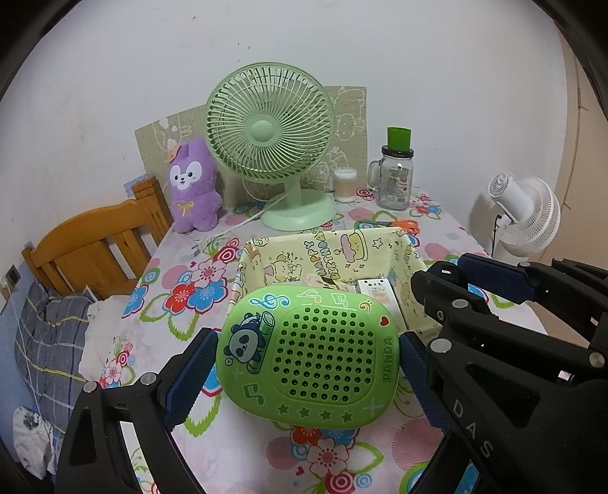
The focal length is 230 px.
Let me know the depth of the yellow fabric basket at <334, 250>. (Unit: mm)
approx. 288 mm

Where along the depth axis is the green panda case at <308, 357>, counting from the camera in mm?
approx. 104 mm

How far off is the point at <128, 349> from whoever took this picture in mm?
approx. 273 mm

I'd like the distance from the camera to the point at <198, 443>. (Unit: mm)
approx. 180 mm

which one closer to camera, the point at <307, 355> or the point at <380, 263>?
the point at <307, 355>

